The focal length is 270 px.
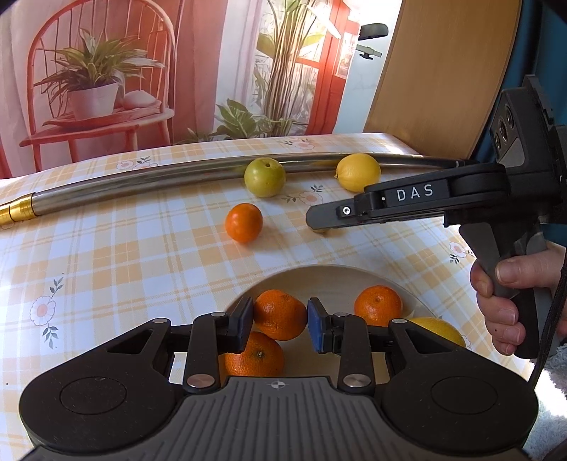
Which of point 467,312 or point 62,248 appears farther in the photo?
point 467,312

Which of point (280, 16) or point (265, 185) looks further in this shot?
point (280, 16)

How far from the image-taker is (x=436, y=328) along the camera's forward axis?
0.150 meters

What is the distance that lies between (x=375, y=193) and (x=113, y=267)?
0.221 m

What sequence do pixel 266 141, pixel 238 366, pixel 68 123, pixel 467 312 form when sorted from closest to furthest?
pixel 238 366 < pixel 467 312 < pixel 266 141 < pixel 68 123

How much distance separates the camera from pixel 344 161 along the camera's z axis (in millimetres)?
337

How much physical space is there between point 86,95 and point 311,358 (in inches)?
28.35

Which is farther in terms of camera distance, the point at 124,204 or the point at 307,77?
the point at 307,77

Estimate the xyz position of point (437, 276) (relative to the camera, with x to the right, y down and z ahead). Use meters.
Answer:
(0.184, 0.042, 0.266)

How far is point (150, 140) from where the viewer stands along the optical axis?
24.63 inches

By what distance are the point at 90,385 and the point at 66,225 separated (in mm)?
267

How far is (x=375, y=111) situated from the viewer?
63.3 cm

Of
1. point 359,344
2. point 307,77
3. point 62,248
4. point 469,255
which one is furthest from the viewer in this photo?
point 307,77

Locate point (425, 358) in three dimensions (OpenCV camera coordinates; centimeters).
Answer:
(4.3, 3.5, 6.4)

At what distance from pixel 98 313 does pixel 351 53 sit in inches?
33.18

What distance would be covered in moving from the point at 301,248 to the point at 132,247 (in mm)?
167

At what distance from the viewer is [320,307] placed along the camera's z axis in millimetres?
127

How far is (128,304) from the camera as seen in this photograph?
0.187 m

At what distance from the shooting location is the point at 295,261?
0.252 m

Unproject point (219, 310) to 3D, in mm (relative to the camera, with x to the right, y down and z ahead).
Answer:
(-46, 55, 201)

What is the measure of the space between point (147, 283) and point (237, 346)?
0.141m

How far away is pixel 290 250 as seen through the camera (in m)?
0.260

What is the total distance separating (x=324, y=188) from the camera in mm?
352
